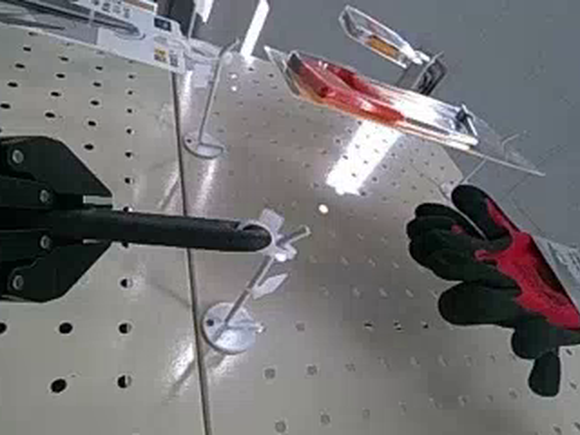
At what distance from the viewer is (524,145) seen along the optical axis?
4.592 feet

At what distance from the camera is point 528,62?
4.724 feet

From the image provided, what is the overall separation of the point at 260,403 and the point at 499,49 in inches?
68.42

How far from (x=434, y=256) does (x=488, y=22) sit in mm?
1761

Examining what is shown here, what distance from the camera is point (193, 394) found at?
20.1 centimetres

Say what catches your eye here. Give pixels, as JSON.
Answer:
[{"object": "white hook", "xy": [236, 310]}]

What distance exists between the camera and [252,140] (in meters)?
0.39

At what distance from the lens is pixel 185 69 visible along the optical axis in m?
0.25

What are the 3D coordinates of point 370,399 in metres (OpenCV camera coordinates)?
(0.051, 0.116, 0.249)

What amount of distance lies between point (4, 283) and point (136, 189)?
19.1cm

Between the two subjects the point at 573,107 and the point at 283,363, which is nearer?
the point at 283,363

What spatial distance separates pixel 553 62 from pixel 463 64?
1.268 feet

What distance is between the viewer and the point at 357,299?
30.5 cm

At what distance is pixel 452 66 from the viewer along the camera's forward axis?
174.2cm

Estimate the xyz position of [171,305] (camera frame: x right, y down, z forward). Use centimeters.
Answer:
(-7.1, 5.2, 23.0)

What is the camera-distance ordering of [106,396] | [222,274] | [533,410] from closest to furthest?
[106,396]
[222,274]
[533,410]

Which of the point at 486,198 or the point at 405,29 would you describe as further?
the point at 405,29

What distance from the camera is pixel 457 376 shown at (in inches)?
11.71
